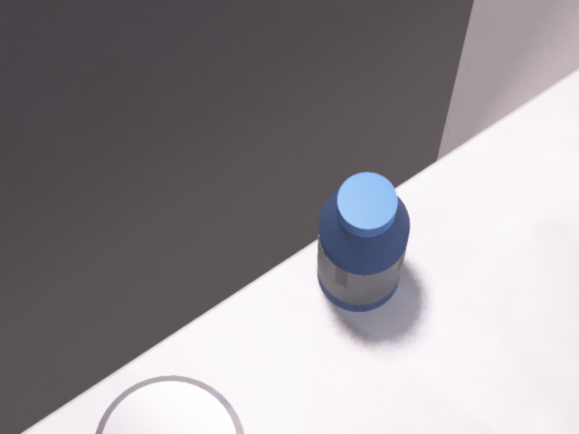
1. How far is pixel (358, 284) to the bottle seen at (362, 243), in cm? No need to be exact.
5cm.
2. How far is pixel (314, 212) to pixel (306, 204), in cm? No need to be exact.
4cm.
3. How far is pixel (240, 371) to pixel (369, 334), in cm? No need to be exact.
8cm.
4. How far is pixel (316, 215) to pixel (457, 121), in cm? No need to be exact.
32cm.
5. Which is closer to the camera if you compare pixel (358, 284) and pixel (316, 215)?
Pixel (358, 284).
